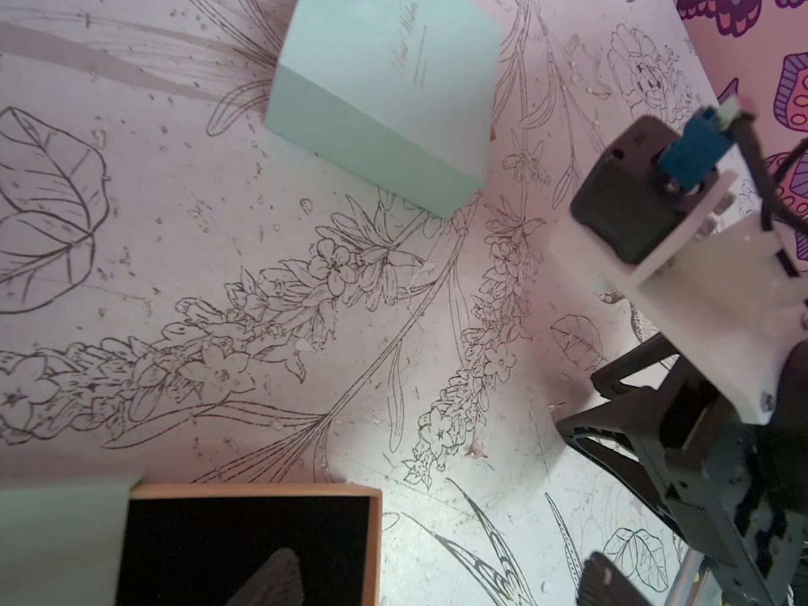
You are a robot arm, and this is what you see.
With respect to the fingers, the jewelry box seen at (2, 585) is located on the left.
From the lens, the jewelry box seen at (2, 585) is about 8.6 centimeters away.
